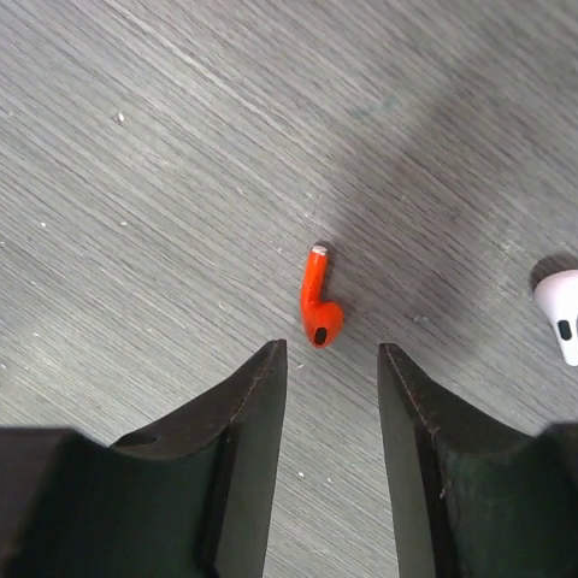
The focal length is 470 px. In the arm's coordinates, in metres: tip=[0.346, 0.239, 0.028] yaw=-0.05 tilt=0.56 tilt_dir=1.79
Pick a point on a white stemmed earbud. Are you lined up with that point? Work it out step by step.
White stemmed earbud: at (562, 294)
Spot straight below the gripper: (335, 339)
Offset right in the picture ≈ 0.068 m
Offset up in the picture ≈ 0.020 m
Picture right, in the arm's axes = (cos(yaw), sin(yaw)) = (cos(-0.05), sin(-0.05)) = (0.999, -0.050)
Picture up, in the arm's axes = (-sin(yaw), cos(yaw)) = (0.050, 0.999)
Move = offset right * picture right + offset up * picture up = 0.068 * (0.999, -0.050) + 0.020 * (0.050, 0.999) = (0.069, 0.017) m
Target = tip + move = (0.346, 0.239) + (0.069, 0.017) = (0.415, 0.256) m
Distance to move = sqrt(0.069^2 + 0.017^2) = 0.071 m
Lined up (within 0.02 m)? 0.071 >= 0.02, so no
